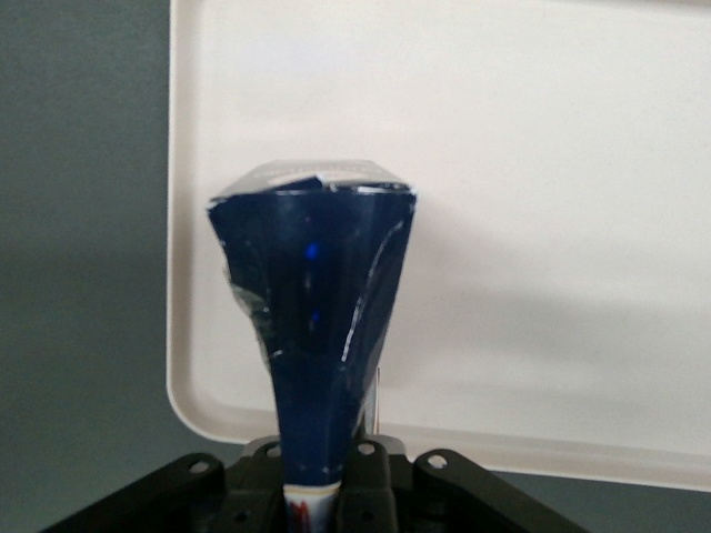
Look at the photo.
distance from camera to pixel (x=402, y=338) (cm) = 22.3
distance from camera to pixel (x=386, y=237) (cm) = 9.5
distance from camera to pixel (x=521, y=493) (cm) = 9.6
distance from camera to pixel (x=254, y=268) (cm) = 9.2
